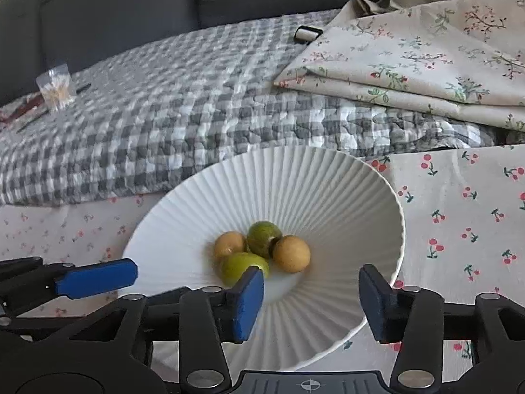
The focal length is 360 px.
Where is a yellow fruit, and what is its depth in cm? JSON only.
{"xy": [290, 251], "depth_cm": 25.3}
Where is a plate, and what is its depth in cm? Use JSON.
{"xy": [323, 196], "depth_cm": 29.4}
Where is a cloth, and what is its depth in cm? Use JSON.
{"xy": [473, 59], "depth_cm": 37.5}
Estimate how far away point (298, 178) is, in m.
0.313
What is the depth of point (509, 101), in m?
0.308
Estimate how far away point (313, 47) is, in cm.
42.7
